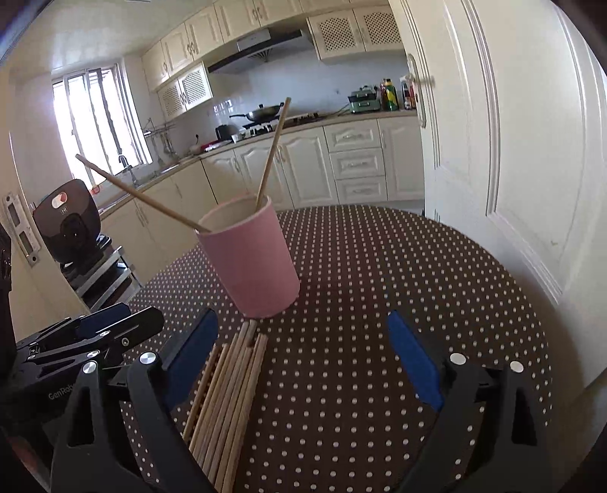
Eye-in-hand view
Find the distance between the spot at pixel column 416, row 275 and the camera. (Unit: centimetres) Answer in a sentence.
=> The spot at pixel column 416, row 275 appears at a camera distance of 23.4 centimetres.
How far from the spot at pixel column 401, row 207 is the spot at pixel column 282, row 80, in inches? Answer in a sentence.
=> The spot at pixel column 282, row 80 and the spot at pixel column 401, row 207 sit about 62.1 inches from each other.
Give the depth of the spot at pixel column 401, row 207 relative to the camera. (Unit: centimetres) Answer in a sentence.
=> From the viewpoint of this photo, the spot at pixel column 401, row 207 is 171.9 centimetres away.
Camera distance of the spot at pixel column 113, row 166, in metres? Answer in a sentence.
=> Relative to the camera, the spot at pixel column 113, row 166 sits at a depth of 1.574 metres.
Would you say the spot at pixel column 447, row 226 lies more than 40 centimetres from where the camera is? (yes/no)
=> no
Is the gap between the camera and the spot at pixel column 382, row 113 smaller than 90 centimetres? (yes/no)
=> no
